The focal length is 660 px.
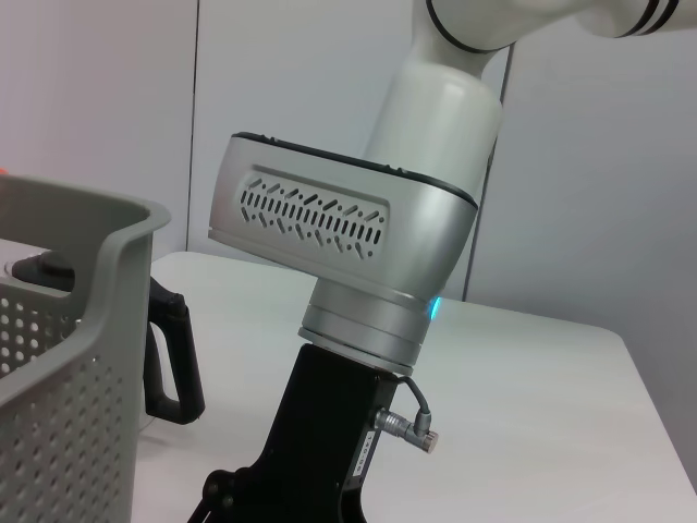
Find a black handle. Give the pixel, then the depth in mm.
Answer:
(174, 360), 449 mm

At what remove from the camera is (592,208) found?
80.4cm

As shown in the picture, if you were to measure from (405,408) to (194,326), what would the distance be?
0.238 meters

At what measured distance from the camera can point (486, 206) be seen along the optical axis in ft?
2.715

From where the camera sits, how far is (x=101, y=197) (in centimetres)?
34.4

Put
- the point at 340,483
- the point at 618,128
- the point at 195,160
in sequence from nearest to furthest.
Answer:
the point at 340,483 < the point at 618,128 < the point at 195,160

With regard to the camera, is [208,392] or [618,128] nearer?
[208,392]

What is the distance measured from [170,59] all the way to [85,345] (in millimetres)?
624

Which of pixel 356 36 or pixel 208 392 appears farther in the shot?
pixel 356 36

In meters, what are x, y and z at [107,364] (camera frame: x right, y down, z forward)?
(-0.103, 0.044, 0.294)

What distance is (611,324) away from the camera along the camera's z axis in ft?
2.735

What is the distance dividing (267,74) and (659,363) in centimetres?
61.0

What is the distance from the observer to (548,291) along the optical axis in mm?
839

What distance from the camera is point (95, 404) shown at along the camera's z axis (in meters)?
0.290

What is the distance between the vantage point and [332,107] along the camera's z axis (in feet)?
2.743

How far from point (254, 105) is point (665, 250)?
53.6cm

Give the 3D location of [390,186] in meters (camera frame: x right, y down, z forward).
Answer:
(0.019, -0.030, 0.256)

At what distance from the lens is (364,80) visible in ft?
2.691
